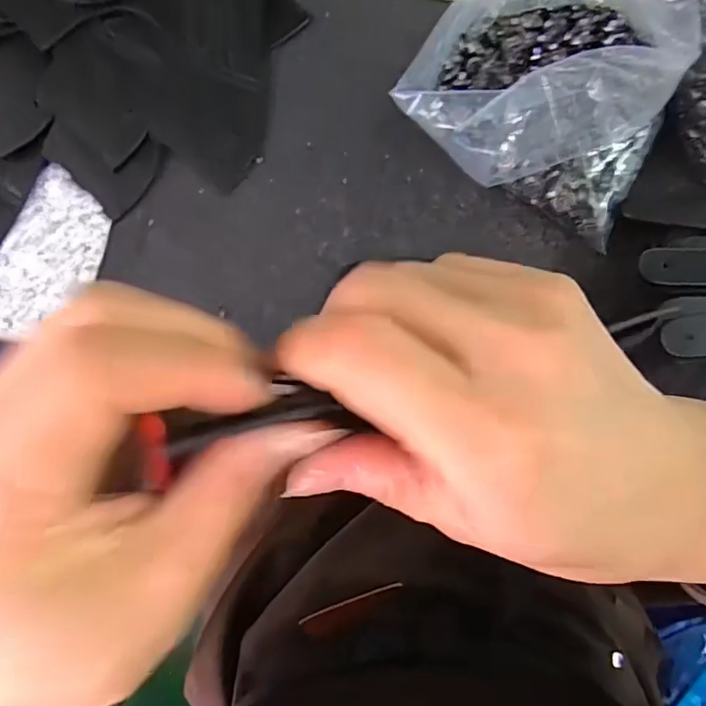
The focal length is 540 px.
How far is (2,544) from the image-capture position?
0.345 feet

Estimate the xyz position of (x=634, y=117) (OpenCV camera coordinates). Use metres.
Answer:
(0.139, -0.115, 0.260)

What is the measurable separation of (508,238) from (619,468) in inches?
7.65

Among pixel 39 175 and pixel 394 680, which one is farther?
pixel 39 175

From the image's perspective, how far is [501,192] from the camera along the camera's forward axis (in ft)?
0.96

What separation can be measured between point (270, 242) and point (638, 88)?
0.19m

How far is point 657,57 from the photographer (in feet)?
0.80

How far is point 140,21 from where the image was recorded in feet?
0.97

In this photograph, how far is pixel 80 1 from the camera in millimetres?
289

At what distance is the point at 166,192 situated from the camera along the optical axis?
0.969ft

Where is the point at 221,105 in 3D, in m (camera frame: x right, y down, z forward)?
(-0.069, -0.132, 0.301)

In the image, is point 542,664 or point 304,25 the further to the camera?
point 304,25

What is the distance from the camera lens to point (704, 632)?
561 mm

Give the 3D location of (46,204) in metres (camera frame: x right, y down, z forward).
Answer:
(-0.158, -0.076, 0.300)

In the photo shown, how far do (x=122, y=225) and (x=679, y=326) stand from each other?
0.923 ft

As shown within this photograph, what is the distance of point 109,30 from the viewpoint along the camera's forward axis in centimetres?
29.4

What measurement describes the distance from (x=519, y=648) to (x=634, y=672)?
0.12 metres

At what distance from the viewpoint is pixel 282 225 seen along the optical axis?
294 millimetres

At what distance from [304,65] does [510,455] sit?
27.8cm

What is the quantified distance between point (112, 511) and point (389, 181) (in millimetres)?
227

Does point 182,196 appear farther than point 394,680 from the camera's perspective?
Yes
